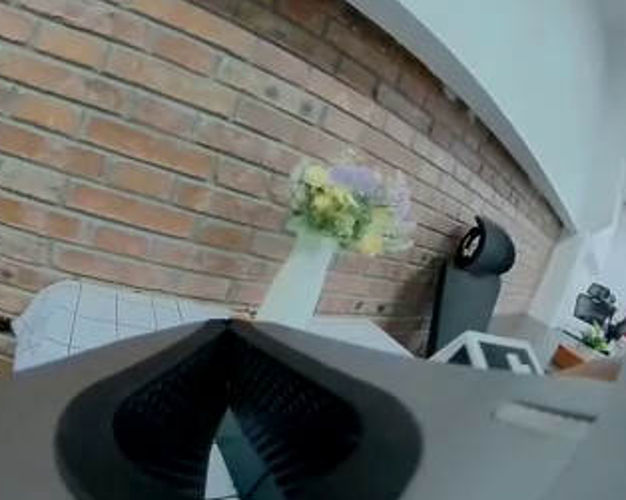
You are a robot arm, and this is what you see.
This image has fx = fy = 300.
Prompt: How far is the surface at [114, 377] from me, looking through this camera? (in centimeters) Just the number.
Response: 6.3

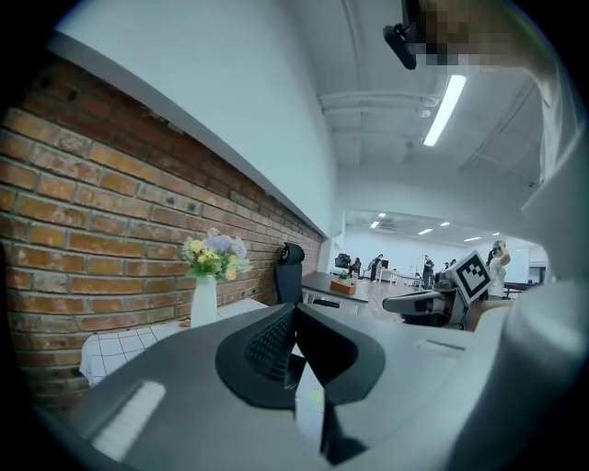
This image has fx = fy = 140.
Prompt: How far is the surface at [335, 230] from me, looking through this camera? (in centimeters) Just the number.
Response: 273.6

